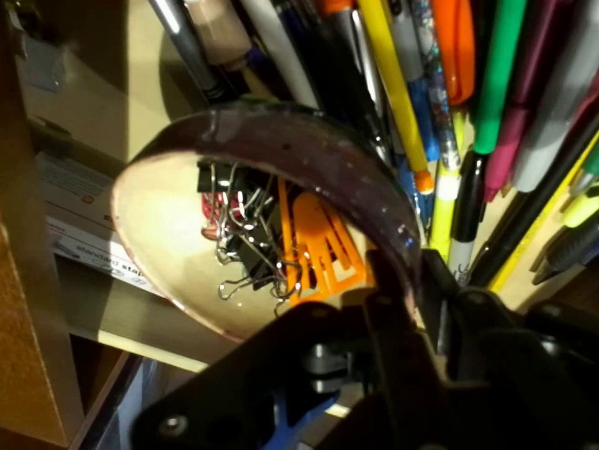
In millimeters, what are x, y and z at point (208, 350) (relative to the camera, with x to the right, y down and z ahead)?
(-51, 71, 260)

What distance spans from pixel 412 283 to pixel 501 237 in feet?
0.371

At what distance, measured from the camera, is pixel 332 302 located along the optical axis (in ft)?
0.578

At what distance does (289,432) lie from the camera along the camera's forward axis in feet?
0.354

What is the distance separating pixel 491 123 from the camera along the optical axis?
179mm

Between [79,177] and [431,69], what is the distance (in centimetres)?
19.2

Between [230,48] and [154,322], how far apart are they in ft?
0.524

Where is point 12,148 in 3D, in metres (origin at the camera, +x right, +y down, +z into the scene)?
(-0.066, -0.018, 0.109)

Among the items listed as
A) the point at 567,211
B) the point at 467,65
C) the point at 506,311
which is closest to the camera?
the point at 506,311

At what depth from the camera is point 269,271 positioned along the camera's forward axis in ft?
0.614

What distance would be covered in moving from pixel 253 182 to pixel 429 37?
82 mm

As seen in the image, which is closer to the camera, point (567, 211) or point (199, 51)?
point (199, 51)

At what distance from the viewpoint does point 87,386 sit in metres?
0.252

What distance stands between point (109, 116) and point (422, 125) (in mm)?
156

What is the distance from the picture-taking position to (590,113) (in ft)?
0.576

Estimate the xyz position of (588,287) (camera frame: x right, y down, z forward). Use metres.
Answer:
(0.151, 0.032, 0.232)

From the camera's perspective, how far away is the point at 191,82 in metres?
0.215

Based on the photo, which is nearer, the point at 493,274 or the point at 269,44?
the point at 269,44

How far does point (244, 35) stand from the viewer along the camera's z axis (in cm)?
17.1

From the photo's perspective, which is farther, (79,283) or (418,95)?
(79,283)

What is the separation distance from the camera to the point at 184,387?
0.095 metres

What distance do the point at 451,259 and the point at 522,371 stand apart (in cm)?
16.0

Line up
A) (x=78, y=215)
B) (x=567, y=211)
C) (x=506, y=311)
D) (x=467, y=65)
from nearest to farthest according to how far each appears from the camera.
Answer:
(x=506, y=311) < (x=467, y=65) < (x=567, y=211) < (x=78, y=215)
